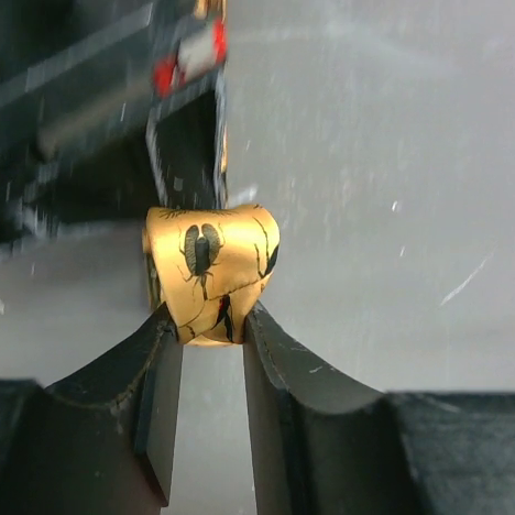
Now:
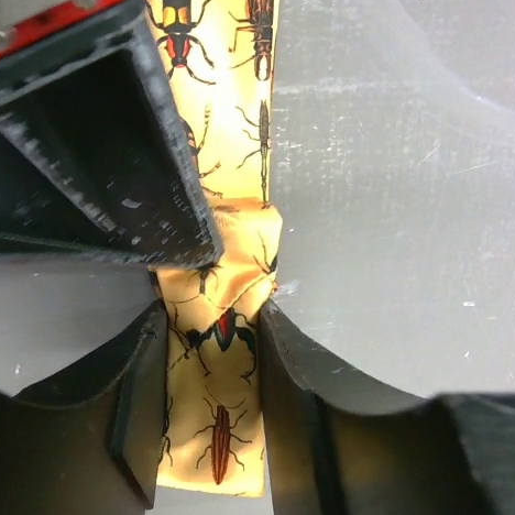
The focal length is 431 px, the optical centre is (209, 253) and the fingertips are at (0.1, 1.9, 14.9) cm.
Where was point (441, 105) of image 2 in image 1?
[351, 45]
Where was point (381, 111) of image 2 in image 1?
[307, 53]
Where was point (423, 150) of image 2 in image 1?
[342, 80]
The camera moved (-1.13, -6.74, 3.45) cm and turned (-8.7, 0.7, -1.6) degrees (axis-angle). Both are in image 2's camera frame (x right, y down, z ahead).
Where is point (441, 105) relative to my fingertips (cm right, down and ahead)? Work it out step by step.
Match in image 1: (351, 45)
Lens distortion: small
Without the rotation = (351, 45) rotated by (8.7, -0.7, 1.6) degrees = (365, -37)
Disparity in y = -37 - 105 = -142 px
Pixels from centre = -37 - 253 = -290 px
Depth = (focal length * move down - pixels from centre * move ahead) / disparity = (431 * (-6.74) - (-290) * 3.45) / (-142) = (-2904.94 - (-1000.5)) / (-142) = -1904.44 / (-142) = 13.4 cm
Right of the camera = (x - centre x) * depth / focal length = (441 - 209) * 13.4 / 431 = 7.2 cm
Down from the camera = (y - centre y) * depth / focal length = (105 - 253) * 13.4 / 431 = -4.6 cm
Offset = (right, down, depth) - fingertips = (7.2, -4.6, 13.4) - (0.1, 1.9, 14.9) = (7.1, -6.5, -1.5) cm
Between the fingers? no
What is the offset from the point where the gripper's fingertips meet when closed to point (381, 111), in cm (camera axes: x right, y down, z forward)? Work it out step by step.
Match in image 1: (307, 53)
Lens distortion: small
Without the rotation = (307, 53) rotated by (8.7, -0.7, 1.6) degrees = (317, -29)
Disparity in y = -29 - 111 = -140 px
Pixels from centre = -29 - 253 = -282 px
Depth = (focal length * move down - pixels from centre * move ahead) / disparity = (431 * (-6.74) - (-282) * 3.45) / (-140) = (-2904.94 - (-972.9)) / (-140) = -1932.04 / (-140) = 13.8 cm
Right of the camera = (x - centre x) * depth / focal length = (381 - 209) * 13.8 / 431 = 5.5 cm
Down from the camera = (y - centre y) * depth / focal length = (111 - 253) * 13.8 / 431 = -4.5 cm
Offset = (right, down, depth) - fingertips = (5.5, -4.5, 13.8) - (0.1, 1.9, 14.9) = (5.4, -6.4, -1.1) cm
Between the fingers? no
